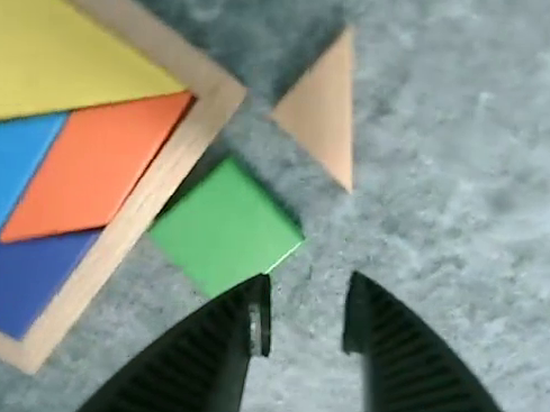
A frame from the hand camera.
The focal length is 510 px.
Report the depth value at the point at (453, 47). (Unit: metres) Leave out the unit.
0.149
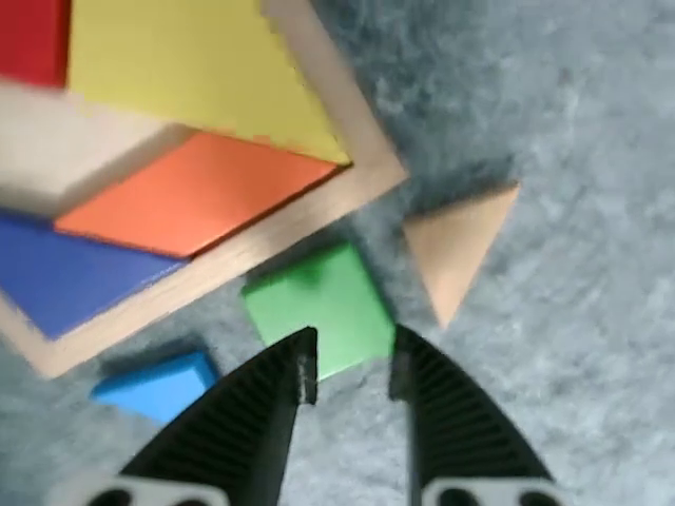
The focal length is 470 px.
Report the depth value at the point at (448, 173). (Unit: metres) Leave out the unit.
0.135
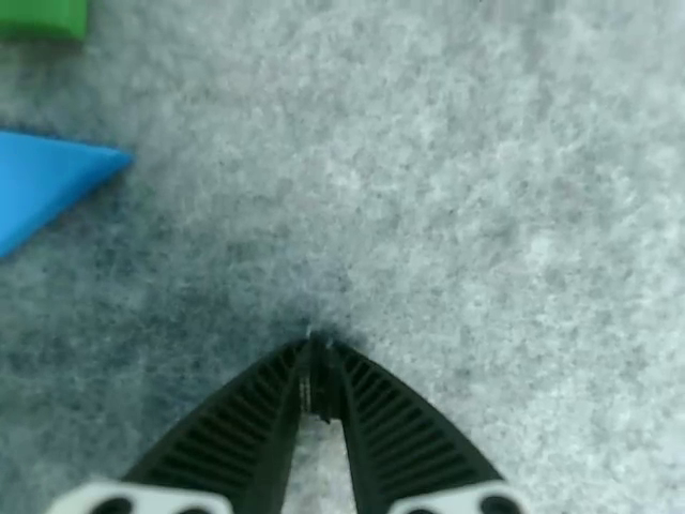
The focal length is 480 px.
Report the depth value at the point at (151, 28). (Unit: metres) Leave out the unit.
0.111
